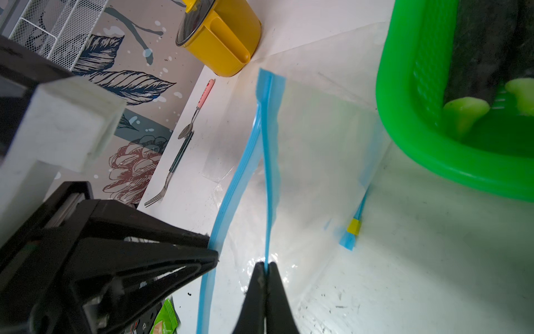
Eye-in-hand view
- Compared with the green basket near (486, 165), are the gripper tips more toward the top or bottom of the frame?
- Bottom
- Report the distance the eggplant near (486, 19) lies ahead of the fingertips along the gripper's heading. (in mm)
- 118 mm
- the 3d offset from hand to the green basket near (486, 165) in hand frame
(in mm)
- Right by 95 mm, up by 51 mm and forward by 11 mm
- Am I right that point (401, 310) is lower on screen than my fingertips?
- Yes
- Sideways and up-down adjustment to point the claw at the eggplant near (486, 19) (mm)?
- Right by 172 mm and up by 118 mm
